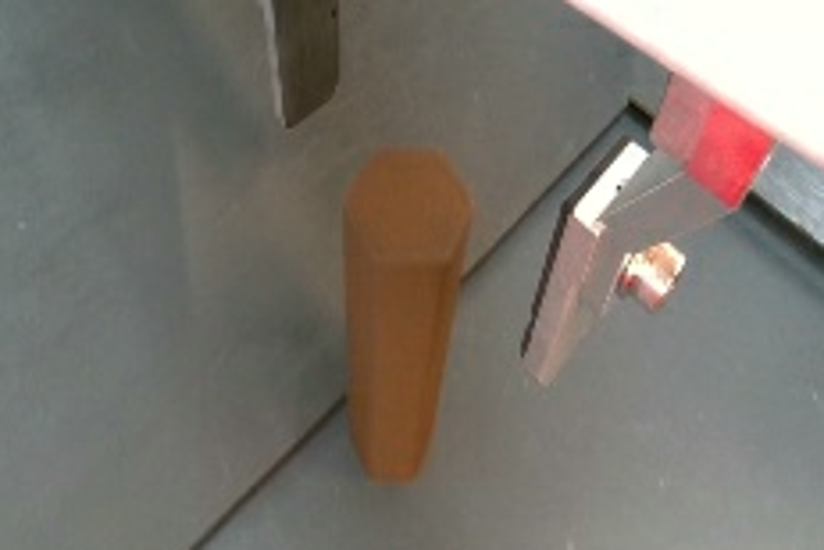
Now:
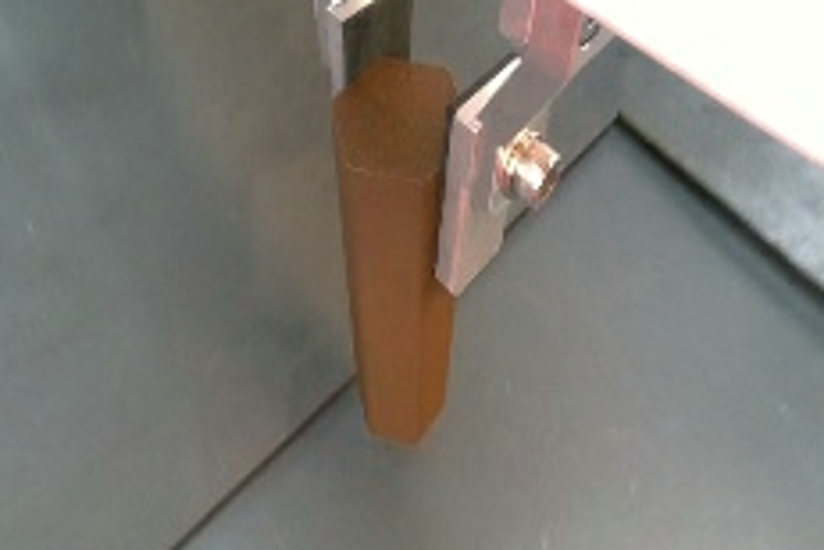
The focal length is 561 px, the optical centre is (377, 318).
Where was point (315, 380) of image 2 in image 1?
[324, 382]
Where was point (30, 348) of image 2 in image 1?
[23, 353]
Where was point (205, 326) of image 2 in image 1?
[207, 327]
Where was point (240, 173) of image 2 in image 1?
[242, 166]
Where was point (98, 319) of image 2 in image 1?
[94, 322]
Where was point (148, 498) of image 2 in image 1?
[150, 510]
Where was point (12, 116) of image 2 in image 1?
[1, 108]
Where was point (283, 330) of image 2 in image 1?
[290, 330]
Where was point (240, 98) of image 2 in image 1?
[241, 87]
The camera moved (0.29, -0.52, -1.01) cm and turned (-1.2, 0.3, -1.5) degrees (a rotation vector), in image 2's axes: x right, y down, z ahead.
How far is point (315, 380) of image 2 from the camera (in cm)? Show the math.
Match in image 1: (324, 382)
Lens distortion: small, but non-square pixels can throw off triangulation
Depth ≈ 22.6 cm
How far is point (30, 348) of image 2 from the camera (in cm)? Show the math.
Match in image 1: (23, 353)
Lens distortion: small
With the camera's turn undone = (23, 353) rotated by (1.2, -0.3, 1.5) degrees = (19, 332)
Parallax in y = 332 − 348 = -16 px
Pixels from centre = 332 − 318 = 14 px
Depth = (focal length × move down − pixels from centre × move ahead) / parallax = (561 × (-0.52) − 14 × (-1.01)) / (-16) = (-291.72 − (-14.14)) / (-16) = -277.58 / (-16) = 17.3 cm
